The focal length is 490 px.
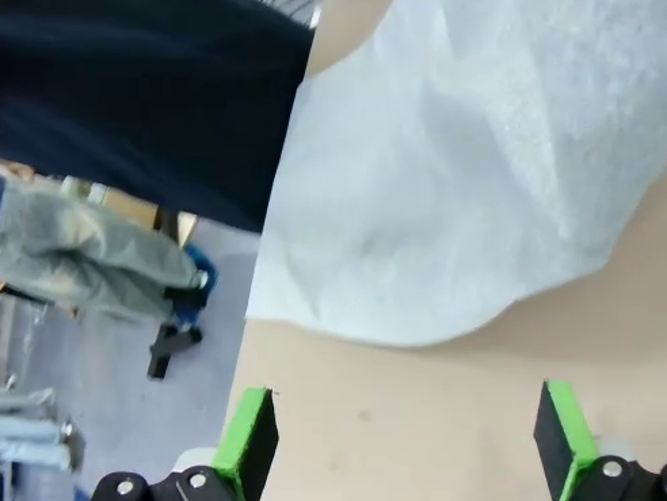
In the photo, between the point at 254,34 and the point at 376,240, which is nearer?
the point at 376,240

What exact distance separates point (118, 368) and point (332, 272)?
2.349 meters

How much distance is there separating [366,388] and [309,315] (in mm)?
97

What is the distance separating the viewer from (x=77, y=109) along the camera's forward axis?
1.424 feet

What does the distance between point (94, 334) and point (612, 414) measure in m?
2.959

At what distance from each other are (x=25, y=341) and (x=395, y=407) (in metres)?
4.383

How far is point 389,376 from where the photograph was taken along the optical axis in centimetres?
40.2

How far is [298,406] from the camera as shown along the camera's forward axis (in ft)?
1.517

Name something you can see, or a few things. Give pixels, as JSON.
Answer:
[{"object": "pants", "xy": [513, 135]}]

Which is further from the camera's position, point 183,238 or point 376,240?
point 183,238

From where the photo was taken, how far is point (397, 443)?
38.3 centimetres

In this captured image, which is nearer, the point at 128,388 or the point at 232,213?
the point at 232,213

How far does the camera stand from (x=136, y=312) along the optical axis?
1997mm

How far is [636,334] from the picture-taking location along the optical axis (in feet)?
0.918

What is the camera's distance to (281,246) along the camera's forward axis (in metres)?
0.521

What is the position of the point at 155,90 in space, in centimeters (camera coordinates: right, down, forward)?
(-18.9, -16.9, 47.9)

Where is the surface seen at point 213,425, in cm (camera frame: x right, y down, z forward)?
(-47.1, 69.4, 182.5)

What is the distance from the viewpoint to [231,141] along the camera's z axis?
555 millimetres
